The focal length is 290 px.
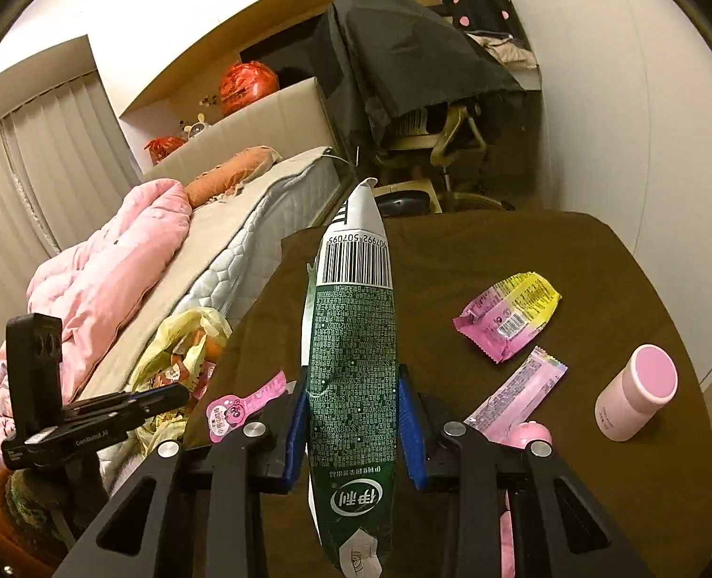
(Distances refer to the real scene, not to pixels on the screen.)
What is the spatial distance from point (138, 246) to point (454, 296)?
2.286 ft

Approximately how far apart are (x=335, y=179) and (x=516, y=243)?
0.972 m

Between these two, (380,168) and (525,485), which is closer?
(525,485)

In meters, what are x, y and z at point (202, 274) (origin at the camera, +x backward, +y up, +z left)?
(-0.547, 0.033, 0.319)

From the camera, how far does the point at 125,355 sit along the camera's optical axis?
0.398 metres

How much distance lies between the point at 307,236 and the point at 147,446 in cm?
40.1

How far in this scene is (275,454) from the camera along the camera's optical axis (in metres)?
0.068

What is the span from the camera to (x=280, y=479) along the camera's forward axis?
0.060 m

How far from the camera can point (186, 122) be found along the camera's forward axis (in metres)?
1.743

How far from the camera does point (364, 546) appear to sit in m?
0.081

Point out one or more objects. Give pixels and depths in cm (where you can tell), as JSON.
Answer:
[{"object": "long pink sachet", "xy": [518, 395], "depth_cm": 19.6}, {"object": "pink-lidded jar", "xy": [637, 395]}, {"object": "pink quilt", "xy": [108, 277], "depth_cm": 46.7}, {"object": "tall green-and-white pouch", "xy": [353, 386], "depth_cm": 9.8}, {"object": "pink-and-yellow wrapper", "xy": [509, 315], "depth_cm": 25.0}]

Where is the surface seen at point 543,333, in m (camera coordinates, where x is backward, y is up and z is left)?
(-0.237, -0.040, -0.181)

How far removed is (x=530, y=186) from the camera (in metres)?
1.376

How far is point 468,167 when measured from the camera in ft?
3.865

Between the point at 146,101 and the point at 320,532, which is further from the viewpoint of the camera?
the point at 146,101

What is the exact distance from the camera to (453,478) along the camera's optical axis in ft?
0.194

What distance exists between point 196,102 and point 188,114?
0.128m
